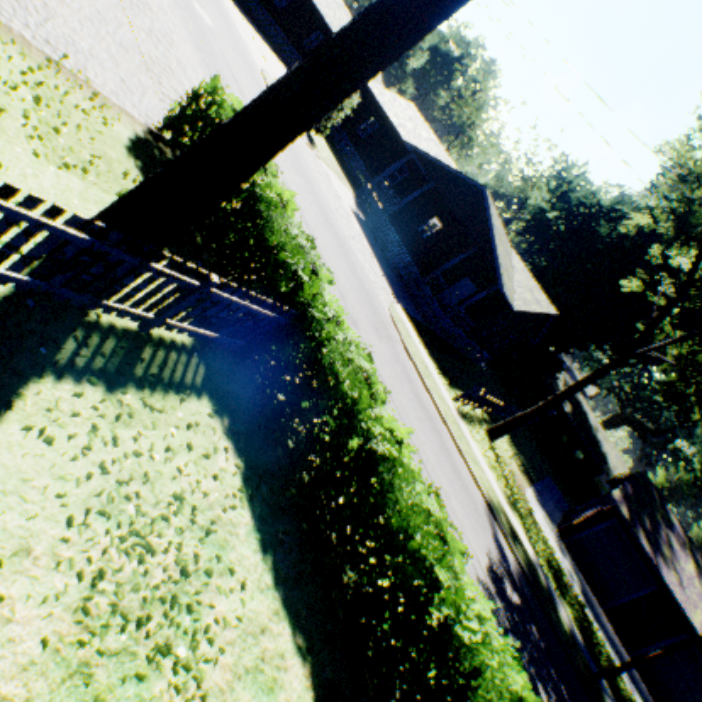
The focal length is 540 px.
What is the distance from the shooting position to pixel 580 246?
1861 inches

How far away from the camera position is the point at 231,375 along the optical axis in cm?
868

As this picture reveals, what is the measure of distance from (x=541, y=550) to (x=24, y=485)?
23.5 m

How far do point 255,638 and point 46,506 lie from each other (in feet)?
9.35

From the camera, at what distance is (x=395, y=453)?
8.22 meters

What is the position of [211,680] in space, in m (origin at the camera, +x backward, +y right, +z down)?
(-5.49, -1.36, 3.09)

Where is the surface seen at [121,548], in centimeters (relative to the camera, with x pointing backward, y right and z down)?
(-518, -216, 180)

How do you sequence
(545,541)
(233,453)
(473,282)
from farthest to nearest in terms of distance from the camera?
(473,282), (545,541), (233,453)

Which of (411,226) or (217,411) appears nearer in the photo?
(217,411)

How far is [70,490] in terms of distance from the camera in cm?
502

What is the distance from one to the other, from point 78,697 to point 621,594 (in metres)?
31.6

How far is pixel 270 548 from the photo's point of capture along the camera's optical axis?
737 centimetres

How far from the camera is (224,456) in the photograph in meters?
7.44

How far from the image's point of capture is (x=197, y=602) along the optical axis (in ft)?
19.0

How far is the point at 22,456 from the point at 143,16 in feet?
47.9

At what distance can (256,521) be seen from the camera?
7389 mm

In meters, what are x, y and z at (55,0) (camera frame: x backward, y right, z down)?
(-9.80, -5.96, -7.04)

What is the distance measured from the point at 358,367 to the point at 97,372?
14.3 feet

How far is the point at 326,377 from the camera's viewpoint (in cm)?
854

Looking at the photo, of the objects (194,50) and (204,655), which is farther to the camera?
(194,50)

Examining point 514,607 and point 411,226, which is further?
point 411,226

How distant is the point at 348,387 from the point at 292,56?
147ft

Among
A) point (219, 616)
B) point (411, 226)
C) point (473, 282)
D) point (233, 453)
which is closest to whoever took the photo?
point (219, 616)
